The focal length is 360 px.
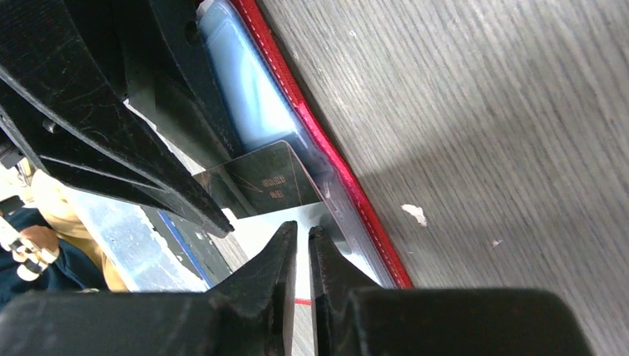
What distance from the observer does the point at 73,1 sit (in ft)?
0.35

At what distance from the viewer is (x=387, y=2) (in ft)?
0.32

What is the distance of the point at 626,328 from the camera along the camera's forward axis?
0.316ft

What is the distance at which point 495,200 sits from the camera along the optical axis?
104 mm

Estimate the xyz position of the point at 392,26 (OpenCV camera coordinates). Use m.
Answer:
(0.021, -0.041, 0.099)

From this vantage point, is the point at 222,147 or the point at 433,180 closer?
the point at 433,180

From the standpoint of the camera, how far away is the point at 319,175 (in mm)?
139

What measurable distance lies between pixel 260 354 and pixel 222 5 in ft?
0.38

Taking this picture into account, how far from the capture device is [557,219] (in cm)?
9.5

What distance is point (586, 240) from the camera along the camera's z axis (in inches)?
3.63

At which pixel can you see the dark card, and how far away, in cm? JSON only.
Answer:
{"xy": [273, 181], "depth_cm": 14.9}

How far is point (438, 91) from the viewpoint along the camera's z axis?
99 mm

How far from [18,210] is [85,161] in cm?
101.8

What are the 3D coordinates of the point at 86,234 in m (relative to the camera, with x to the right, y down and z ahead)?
(-0.595, 0.146, 0.918)

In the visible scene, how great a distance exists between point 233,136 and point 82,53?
65 mm

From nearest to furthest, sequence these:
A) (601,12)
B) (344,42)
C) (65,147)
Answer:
(601,12) → (344,42) → (65,147)

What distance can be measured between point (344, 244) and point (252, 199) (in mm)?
48

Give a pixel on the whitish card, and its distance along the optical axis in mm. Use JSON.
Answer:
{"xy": [256, 229], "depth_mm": 176}

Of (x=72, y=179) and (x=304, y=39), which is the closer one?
(x=304, y=39)
